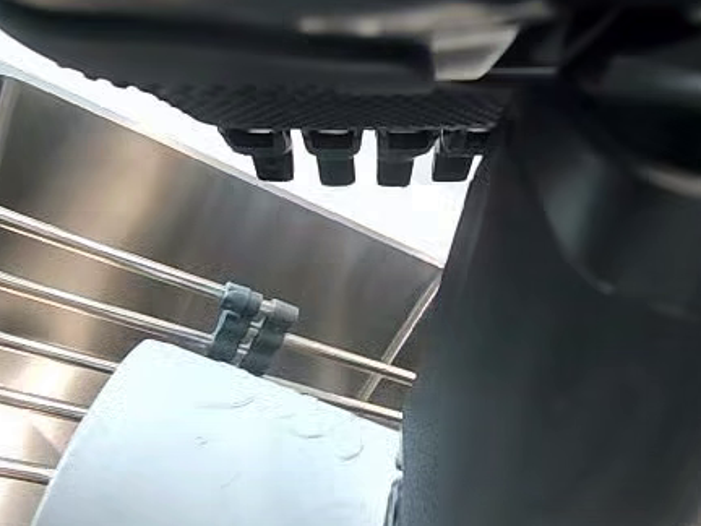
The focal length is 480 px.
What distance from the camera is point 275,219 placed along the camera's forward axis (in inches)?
14.79

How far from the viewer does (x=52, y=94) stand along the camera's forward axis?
0.32 metres

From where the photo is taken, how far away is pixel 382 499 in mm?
138

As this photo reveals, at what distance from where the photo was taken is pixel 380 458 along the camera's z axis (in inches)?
5.86

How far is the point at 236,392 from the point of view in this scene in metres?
0.15

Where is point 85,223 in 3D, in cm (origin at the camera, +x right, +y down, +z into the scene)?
(-18.5, -2.8, 34.0)

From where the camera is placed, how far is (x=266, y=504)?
12.7cm

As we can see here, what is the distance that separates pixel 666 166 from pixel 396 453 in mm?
132

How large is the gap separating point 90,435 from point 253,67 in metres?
0.11

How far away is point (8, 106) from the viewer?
0.31m

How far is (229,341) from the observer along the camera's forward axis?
0.780 ft

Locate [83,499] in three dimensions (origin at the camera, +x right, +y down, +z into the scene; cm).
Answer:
(-6.4, 5.7, 11.8)

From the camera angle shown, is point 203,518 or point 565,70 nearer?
point 565,70

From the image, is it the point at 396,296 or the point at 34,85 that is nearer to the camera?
the point at 34,85

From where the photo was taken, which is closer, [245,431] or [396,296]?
[245,431]

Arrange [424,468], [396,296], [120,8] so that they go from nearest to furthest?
1. [120,8]
2. [424,468]
3. [396,296]

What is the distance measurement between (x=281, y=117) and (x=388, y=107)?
0.065ft

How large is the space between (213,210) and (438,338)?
0.32m

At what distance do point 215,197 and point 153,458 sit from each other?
259 mm

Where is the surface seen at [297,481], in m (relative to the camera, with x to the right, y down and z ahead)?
(-0.014, 0.060, 0.133)

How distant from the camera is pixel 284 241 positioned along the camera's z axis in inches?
15.05

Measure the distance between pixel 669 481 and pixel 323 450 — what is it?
4.23 inches

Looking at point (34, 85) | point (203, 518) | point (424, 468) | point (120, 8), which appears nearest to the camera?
point (120, 8)
